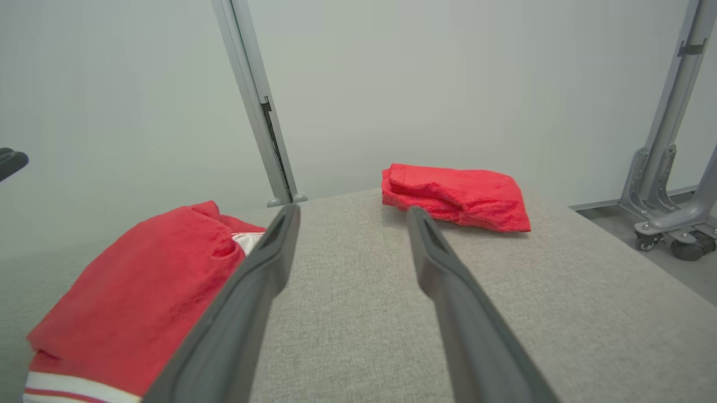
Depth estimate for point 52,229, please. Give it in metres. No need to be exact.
approximately 0.71 m
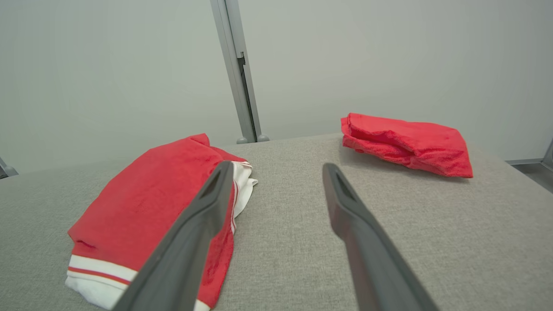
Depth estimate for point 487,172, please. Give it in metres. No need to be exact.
approximately 0.29 m
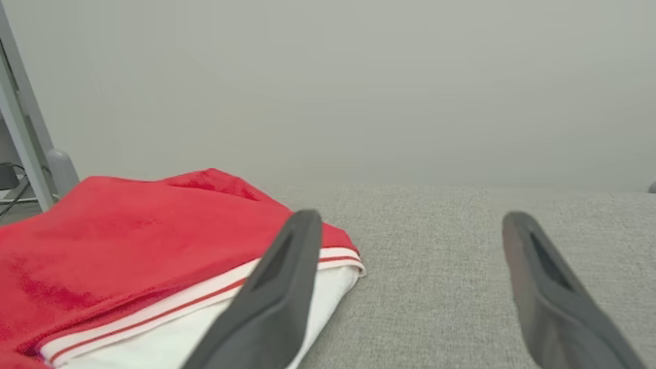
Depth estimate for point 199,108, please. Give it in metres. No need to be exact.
approximately 0.76 m
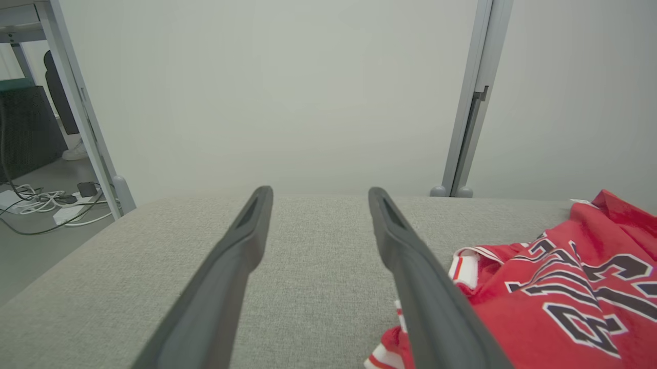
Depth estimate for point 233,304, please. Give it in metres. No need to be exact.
approximately 0.07 m
